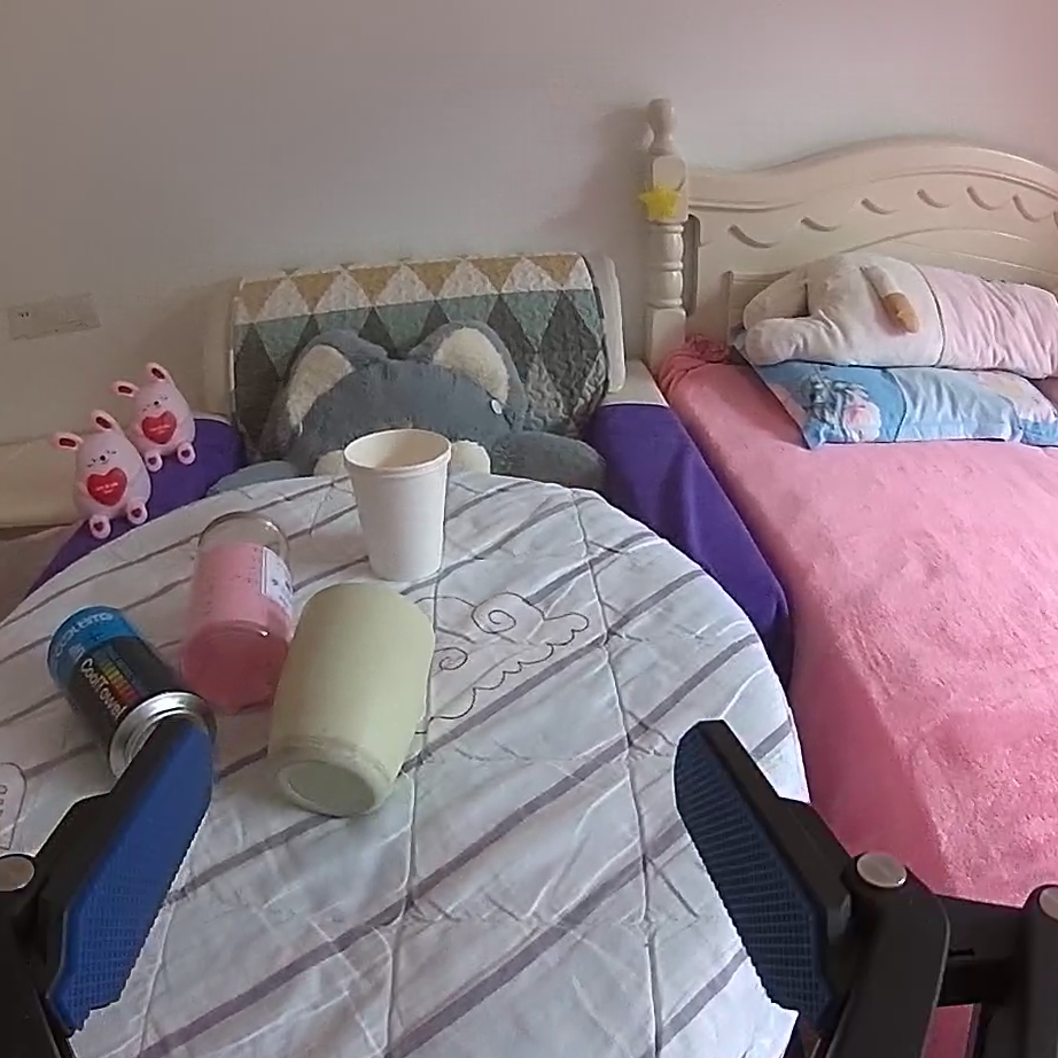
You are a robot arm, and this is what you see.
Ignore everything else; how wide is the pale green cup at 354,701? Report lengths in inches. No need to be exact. Roughly 3 in
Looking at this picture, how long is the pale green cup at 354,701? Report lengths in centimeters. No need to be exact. Roughly 13 cm
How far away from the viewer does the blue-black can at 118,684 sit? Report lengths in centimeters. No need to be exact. Roughly 34 cm
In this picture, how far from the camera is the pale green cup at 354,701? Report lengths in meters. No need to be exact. Roughly 0.33 m
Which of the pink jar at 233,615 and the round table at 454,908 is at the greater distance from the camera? The pink jar
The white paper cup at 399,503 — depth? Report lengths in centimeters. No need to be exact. Roughly 48 cm
